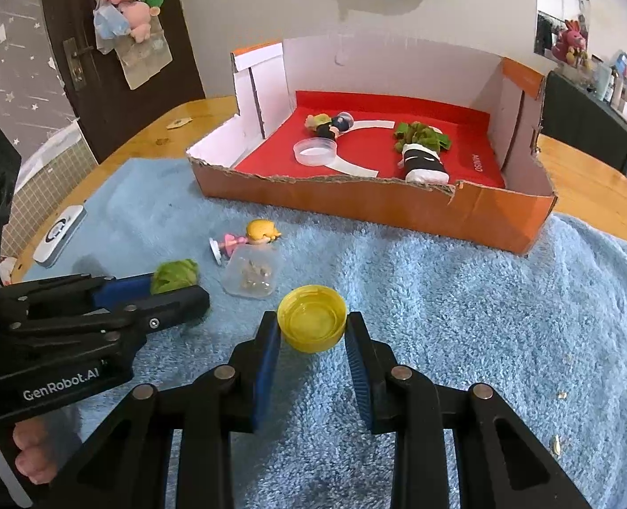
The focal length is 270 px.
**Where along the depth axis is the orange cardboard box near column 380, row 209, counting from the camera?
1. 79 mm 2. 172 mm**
2

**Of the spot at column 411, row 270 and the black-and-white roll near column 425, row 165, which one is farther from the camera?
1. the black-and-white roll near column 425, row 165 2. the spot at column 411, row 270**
1

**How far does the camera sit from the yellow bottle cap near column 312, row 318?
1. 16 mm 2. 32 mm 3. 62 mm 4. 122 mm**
4

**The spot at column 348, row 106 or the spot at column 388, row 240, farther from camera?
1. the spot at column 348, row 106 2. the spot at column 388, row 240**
1

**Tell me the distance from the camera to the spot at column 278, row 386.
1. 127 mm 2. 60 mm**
1

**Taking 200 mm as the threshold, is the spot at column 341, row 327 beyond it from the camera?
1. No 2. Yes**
1

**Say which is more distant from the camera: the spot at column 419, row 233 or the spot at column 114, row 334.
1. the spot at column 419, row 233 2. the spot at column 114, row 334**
1

